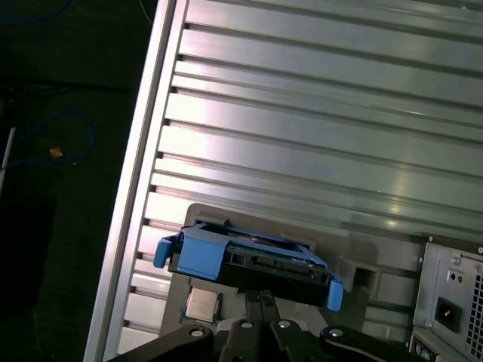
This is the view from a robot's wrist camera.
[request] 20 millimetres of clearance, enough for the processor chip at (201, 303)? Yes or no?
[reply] No.
